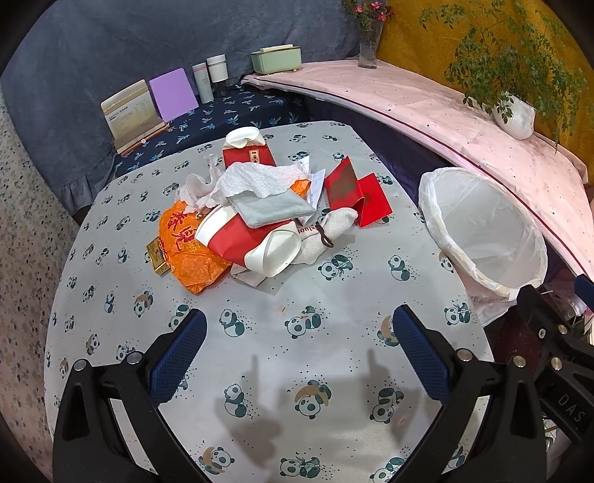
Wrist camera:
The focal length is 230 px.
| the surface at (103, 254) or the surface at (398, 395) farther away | the surface at (103, 254) |
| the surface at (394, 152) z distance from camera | 633 mm |
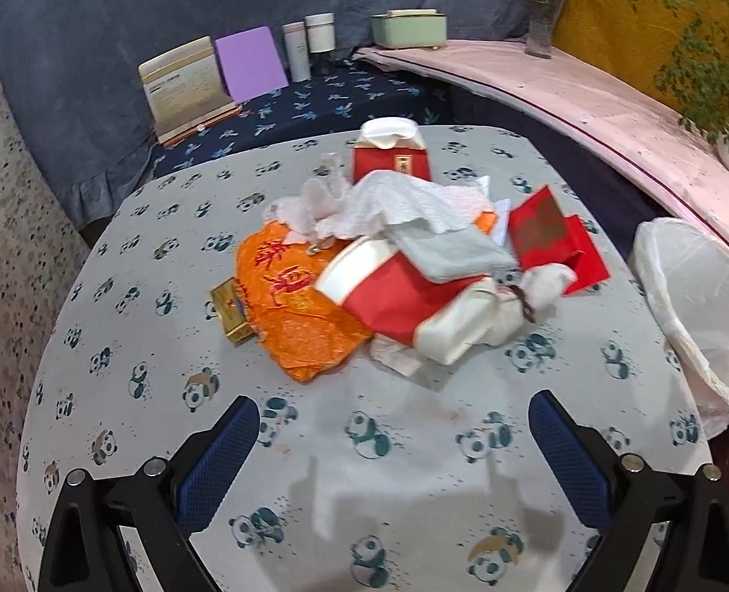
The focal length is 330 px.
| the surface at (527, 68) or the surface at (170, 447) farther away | the surface at (527, 68) |
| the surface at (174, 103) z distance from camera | 667 mm |
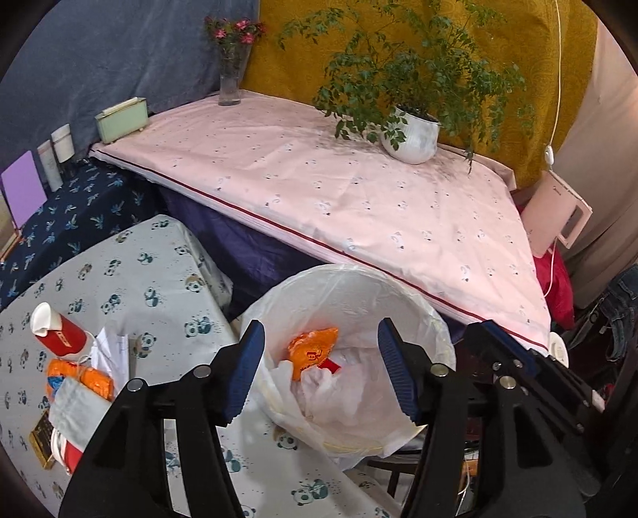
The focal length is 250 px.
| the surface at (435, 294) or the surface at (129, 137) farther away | the surface at (129, 137) |
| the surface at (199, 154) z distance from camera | 486 mm |
